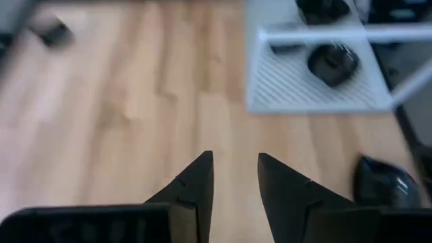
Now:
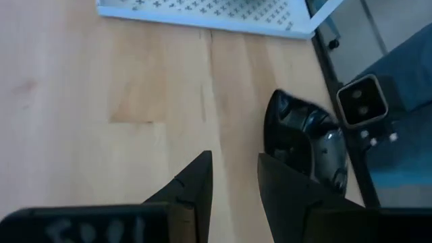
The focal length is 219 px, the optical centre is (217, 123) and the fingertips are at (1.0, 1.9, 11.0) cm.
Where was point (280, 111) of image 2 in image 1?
[367, 169]
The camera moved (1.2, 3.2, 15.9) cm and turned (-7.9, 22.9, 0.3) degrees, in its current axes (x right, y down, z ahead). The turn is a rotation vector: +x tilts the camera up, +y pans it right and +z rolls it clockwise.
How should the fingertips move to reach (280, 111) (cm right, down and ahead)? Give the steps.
Match in image 1: (367, 169)
Lens distortion: small, but there's too little parallax to triangulate reliably
Depth ≈ 19.4 cm
Right of the camera = (x - centre x) · depth / focal length = (280 - 217) · 19.4 / 219 = 5.6 cm
Down from the camera = (y - centre y) · depth / focal length = (111 - 123) · 19.4 / 219 = -1.1 cm
Offset = (right, down, depth) - fingertips = (5.6, -1.1, 19.4) - (1.0, 1.9, 11.0) = (4.6, -3.0, 8.4) cm
Between the fingers? no
